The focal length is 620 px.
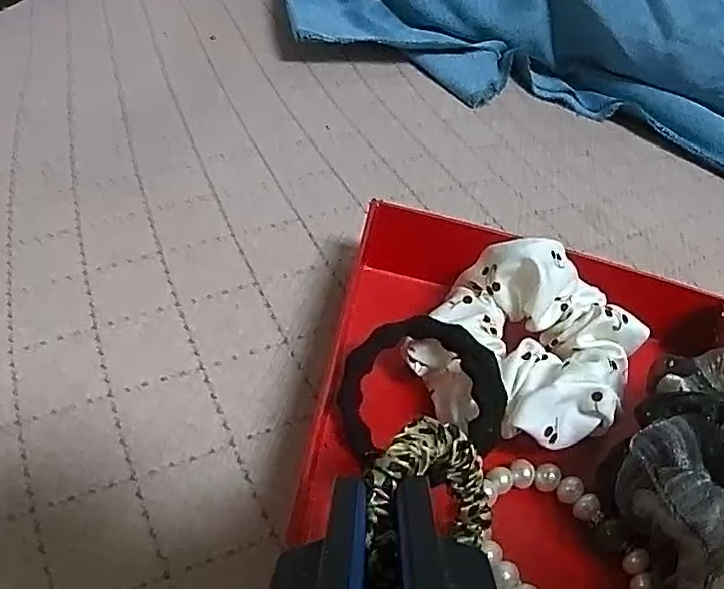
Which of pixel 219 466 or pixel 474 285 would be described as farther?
pixel 474 285

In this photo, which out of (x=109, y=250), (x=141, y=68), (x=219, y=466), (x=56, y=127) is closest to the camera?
(x=219, y=466)

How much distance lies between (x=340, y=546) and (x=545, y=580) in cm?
10.6

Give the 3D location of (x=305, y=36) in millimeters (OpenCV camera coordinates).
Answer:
(-42, -188, 420)

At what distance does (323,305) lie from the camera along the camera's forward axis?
0.250m

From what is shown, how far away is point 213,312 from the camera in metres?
0.236

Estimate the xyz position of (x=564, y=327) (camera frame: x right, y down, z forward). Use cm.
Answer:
(7.4, 1.2, 21.7)

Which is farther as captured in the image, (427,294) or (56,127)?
(56,127)

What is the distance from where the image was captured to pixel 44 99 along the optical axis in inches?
14.02

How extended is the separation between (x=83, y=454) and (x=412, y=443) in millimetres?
113

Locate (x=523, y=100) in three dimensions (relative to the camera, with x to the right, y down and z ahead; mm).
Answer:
(129, -158, 469)

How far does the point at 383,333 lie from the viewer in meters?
0.203

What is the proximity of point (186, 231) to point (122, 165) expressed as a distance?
0.073 metres

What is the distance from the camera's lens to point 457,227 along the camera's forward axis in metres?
0.249

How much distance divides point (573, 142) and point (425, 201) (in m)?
0.174

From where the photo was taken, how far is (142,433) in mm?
188

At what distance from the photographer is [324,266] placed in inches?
10.58

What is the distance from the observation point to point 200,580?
15.4 cm

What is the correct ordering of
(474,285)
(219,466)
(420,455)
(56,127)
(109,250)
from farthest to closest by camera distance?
1. (56,127)
2. (109,250)
3. (474,285)
4. (219,466)
5. (420,455)

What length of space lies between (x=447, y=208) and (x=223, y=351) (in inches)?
6.10

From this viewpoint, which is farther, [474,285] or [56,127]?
[56,127]

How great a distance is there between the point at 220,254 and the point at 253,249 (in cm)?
1.5

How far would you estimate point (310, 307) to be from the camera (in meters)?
0.247
